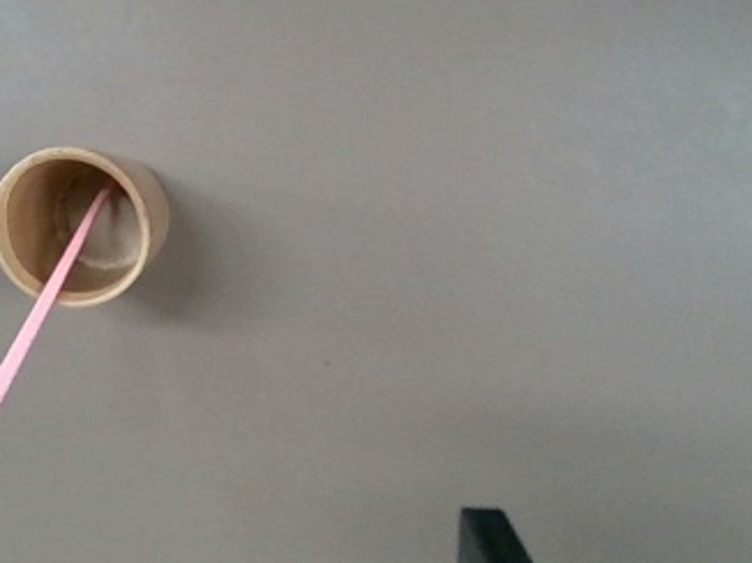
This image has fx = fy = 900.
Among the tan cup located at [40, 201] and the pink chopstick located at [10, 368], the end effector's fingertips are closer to the pink chopstick.
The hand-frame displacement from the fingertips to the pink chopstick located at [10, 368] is 10.2 cm left, 4.2 cm down and 23.7 cm forward.
